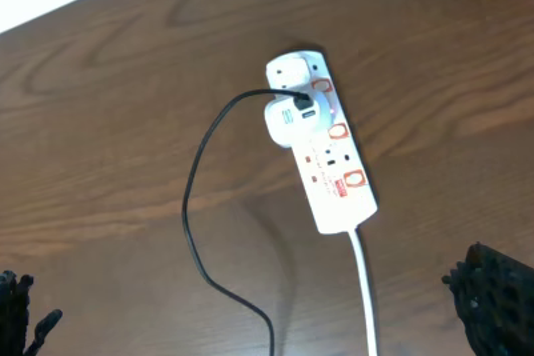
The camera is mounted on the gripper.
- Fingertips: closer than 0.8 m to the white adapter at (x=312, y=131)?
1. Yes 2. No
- 1. Yes
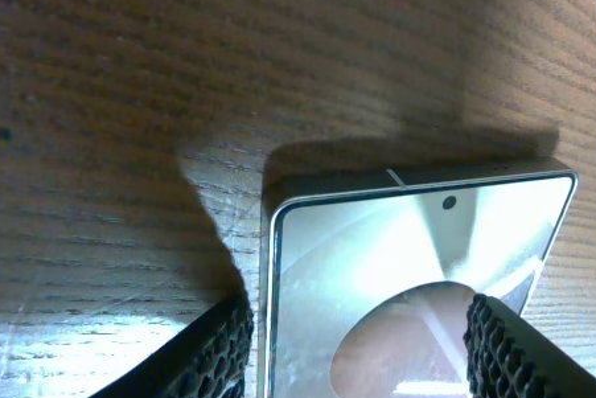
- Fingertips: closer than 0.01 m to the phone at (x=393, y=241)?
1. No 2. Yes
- 1. No
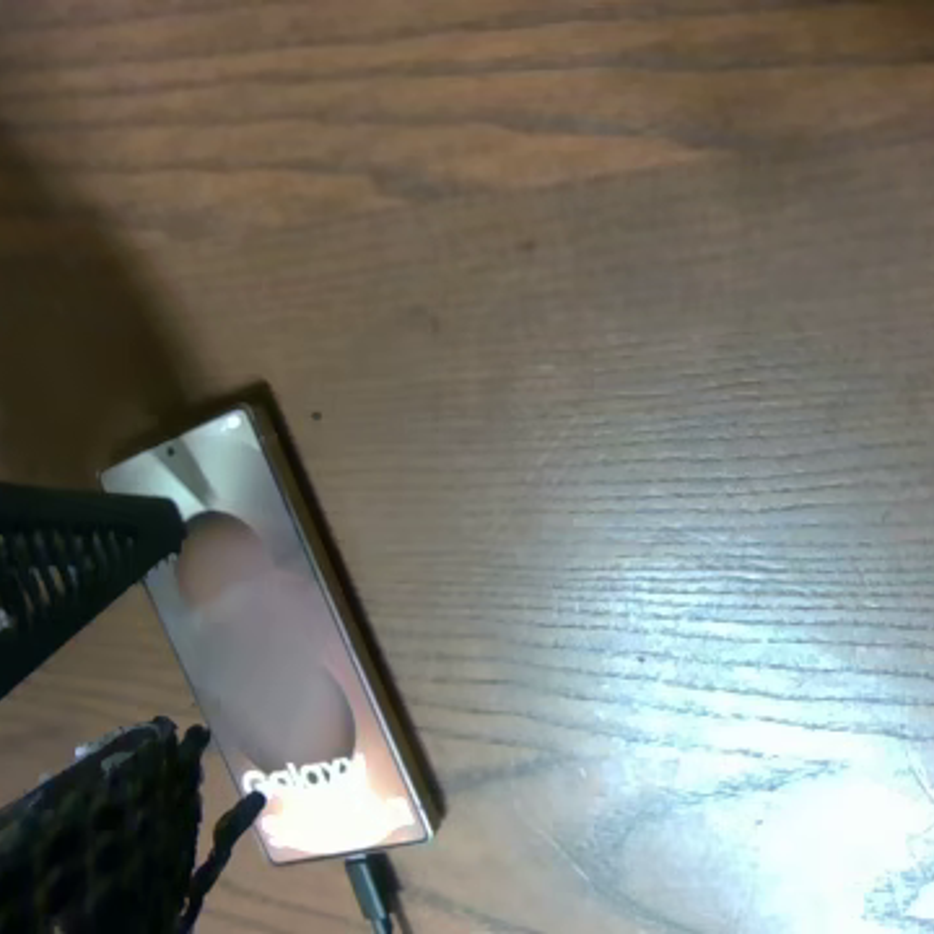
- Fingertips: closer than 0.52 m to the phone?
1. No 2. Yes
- 2. Yes
